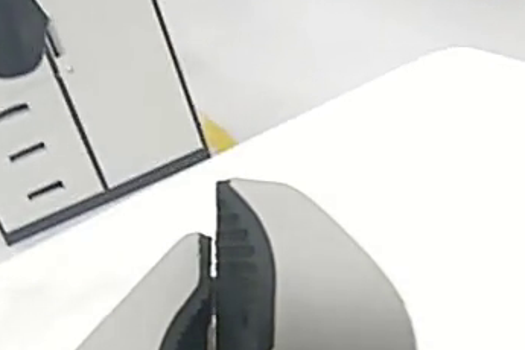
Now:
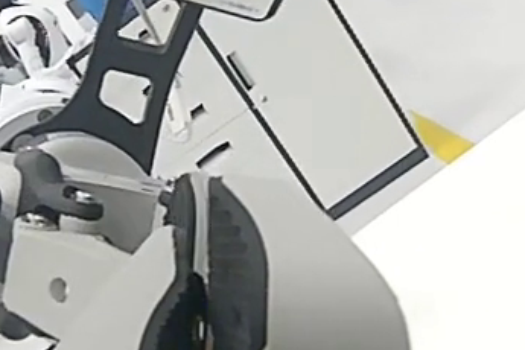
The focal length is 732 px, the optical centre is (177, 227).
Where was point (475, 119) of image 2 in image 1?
[252, 131]
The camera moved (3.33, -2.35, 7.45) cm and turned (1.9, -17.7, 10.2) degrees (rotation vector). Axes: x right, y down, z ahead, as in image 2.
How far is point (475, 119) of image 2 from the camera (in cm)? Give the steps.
Same point in image 1: (252, 131)
Lens distortion: small
Corrected for the turn = (252, 131) rotated by (-1.9, 17.7, -10.2) degrees = (476, 115)
Shift in y = 115 − 119 = -4 px, too small to triangulate
Depth ≈ 231.6 cm
